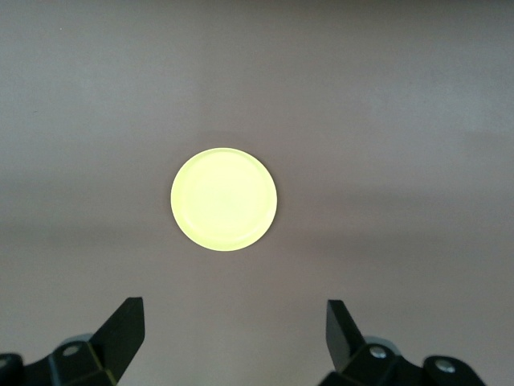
> The gripper needs to line up with the yellow plate at pixel x=223, y=192; what side-to-side move does that take? A rough figure will do.
48 mm left
> How far should the end effector advance along its axis to be level with the yellow plate at pixel x=223, y=192? A rough figure will do.
About 395 mm
> Say whether I should move up or down, in my camera's view, to point at the yellow plate at pixel x=223, y=192.
Up
